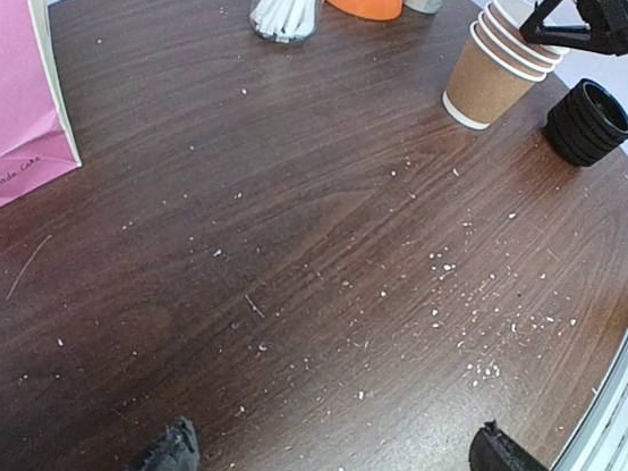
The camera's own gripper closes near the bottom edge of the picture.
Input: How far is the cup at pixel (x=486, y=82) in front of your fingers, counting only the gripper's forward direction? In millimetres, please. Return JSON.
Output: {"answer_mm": 294}
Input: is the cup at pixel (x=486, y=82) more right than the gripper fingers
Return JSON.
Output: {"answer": true}
